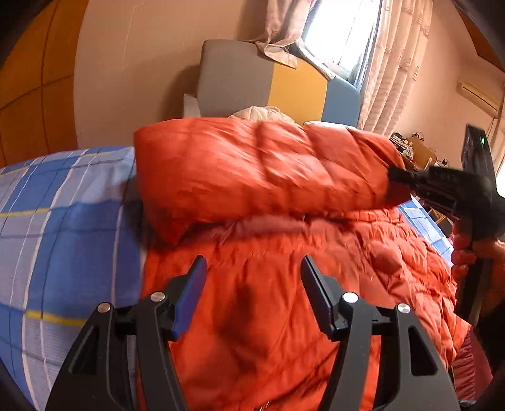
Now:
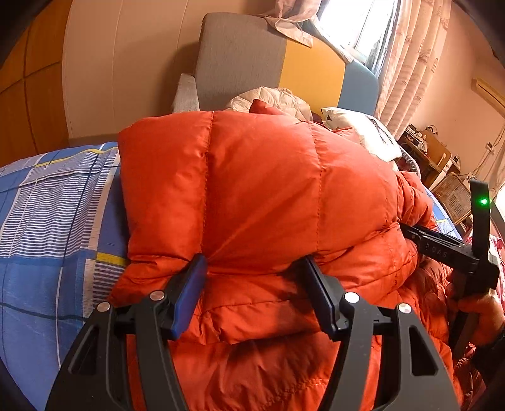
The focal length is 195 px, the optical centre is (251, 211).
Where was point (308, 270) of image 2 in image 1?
on the gripper
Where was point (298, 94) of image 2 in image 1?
[284, 111]
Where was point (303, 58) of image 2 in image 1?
[288, 79]
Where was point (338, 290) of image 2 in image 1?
on the gripper
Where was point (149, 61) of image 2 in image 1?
[155, 81]
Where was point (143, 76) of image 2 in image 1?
[150, 94]
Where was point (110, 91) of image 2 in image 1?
[119, 106]
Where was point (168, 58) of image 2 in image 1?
[172, 79]
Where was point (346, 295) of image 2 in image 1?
on the gripper
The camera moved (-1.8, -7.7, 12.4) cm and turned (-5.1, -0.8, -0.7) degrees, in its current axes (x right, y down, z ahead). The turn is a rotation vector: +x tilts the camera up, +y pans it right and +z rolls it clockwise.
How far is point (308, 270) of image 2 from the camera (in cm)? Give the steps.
Match in image 1: it moves with the camera, so can't triangulate
Depth by eye ≈ 10.0 cm
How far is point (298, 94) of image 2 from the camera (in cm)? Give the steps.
Match in image 1: (284, 111)
Lens distortion: too large to triangulate
Depth by eye ≈ 78.5 cm
